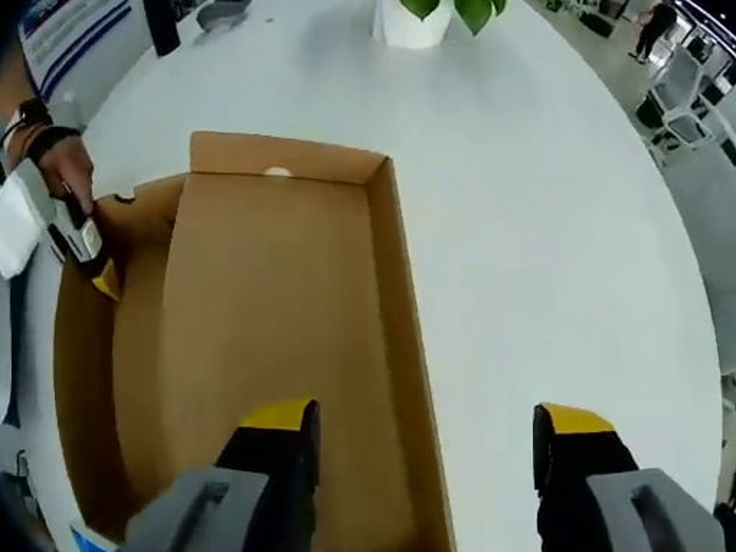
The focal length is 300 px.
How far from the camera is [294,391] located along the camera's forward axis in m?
0.18

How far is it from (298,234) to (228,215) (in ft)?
0.18

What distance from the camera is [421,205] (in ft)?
1.00

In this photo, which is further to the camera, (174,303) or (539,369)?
(539,369)

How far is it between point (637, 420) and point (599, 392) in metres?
0.08

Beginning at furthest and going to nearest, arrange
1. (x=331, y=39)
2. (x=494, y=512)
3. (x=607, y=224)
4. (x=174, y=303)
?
(x=331, y=39)
(x=607, y=224)
(x=494, y=512)
(x=174, y=303)

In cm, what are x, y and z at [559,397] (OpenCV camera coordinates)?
(17.9, 11.9, 23.4)

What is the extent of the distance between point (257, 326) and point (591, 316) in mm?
321

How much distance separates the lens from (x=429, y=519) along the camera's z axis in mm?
148

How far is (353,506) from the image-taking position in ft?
0.52

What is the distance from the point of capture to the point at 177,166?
318 millimetres

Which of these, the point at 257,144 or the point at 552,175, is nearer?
the point at 257,144

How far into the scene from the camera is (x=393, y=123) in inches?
13.73

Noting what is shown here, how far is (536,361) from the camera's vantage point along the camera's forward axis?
0.25m

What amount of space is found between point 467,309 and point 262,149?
218 millimetres

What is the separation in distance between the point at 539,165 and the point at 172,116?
0.55m

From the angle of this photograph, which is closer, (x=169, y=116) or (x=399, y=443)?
(x=399, y=443)

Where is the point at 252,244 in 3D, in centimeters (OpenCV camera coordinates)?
(-8.0, -2.1, 19.9)

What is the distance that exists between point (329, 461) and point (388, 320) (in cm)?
10.2

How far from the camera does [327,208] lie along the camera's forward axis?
0.23 metres

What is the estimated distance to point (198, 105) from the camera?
0.36 meters

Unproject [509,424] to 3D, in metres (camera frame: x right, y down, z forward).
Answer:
(0.120, 0.133, 0.226)

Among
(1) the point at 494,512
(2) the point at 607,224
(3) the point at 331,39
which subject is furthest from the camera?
(3) the point at 331,39
